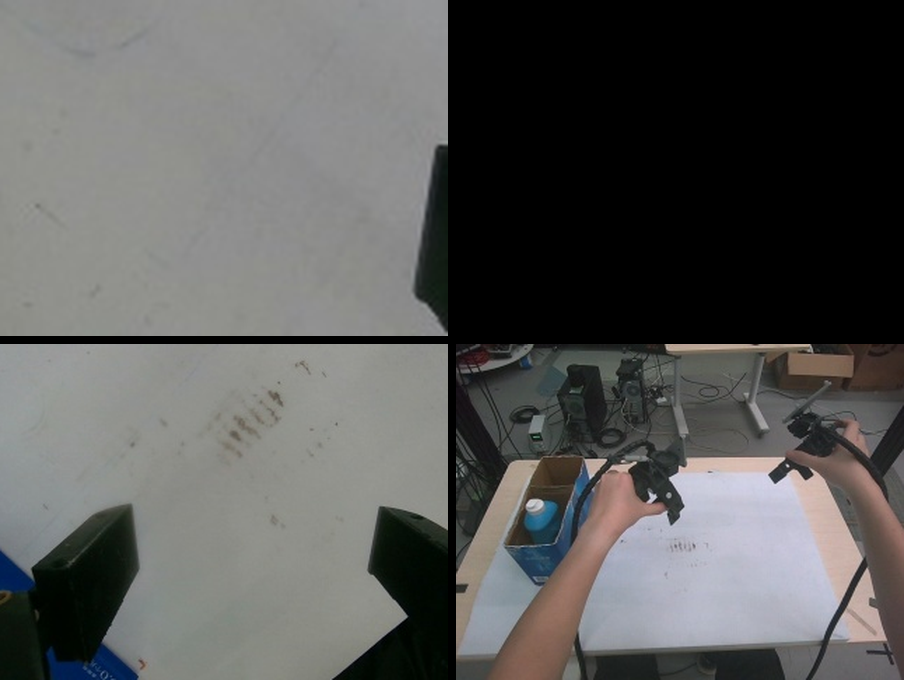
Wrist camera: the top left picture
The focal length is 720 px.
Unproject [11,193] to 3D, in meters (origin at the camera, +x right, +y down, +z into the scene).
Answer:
(-0.095, 0.011, 0.311)

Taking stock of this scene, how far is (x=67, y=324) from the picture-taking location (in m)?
0.310

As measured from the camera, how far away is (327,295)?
0.324m

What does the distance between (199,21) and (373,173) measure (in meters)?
0.102

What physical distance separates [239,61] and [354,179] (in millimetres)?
73

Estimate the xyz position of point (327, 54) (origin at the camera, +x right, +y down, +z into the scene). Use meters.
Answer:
(0.045, -0.051, 0.332)

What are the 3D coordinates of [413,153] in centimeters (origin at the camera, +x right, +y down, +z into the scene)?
(8.1, -0.7, 33.2)

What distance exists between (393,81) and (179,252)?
12.2 centimetres

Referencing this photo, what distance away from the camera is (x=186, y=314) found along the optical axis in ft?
1.037

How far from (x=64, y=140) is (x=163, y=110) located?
4.6 centimetres

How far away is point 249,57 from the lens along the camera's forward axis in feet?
1.074

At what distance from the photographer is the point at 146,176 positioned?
1.044 feet

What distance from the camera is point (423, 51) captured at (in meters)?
0.337

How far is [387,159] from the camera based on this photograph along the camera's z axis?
1.086 feet

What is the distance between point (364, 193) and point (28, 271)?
152 millimetres

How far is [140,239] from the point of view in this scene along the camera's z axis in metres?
0.316

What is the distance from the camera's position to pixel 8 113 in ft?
1.028
